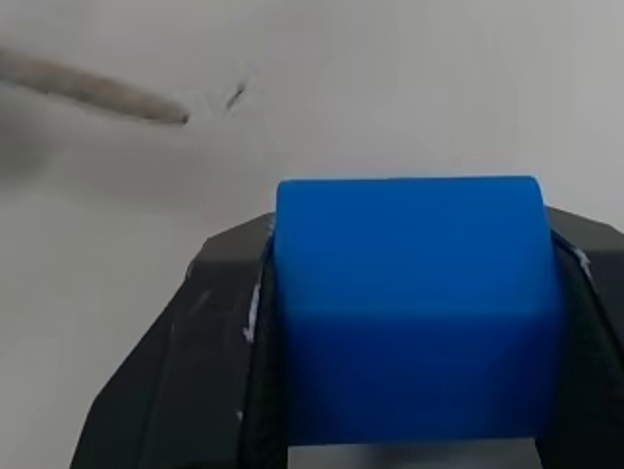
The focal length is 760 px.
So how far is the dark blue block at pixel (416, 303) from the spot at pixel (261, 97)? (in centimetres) ~6.6 centimetres
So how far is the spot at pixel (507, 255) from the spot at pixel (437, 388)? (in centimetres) ~1.6 centimetres
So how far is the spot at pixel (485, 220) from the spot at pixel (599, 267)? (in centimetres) ~1.2 centimetres
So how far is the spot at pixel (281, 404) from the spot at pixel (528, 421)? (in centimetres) ~2.8 centimetres
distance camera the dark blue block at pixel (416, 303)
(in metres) ~0.074 metres
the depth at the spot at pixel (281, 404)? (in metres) ~0.078 metres
